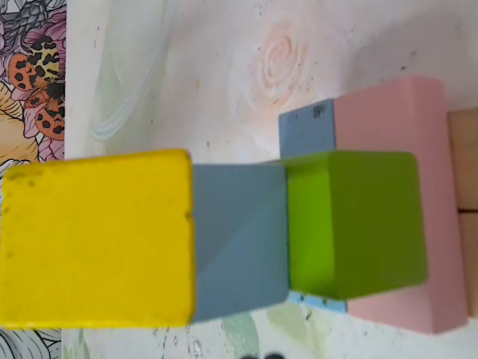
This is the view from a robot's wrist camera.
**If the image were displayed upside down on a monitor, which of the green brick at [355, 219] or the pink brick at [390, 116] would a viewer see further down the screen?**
the pink brick

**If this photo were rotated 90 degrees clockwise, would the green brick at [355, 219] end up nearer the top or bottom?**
bottom

